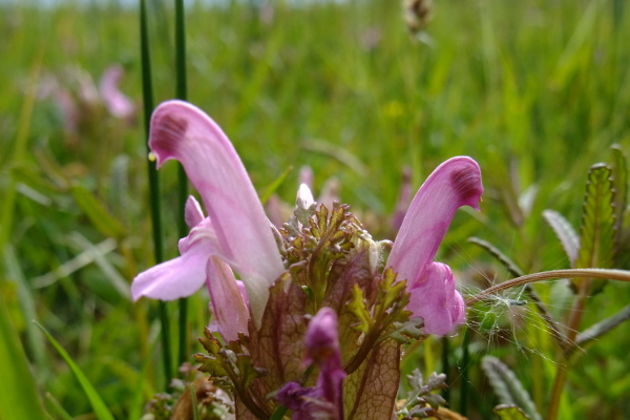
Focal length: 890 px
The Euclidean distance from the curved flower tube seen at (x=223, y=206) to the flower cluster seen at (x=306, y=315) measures 1.0 cm.
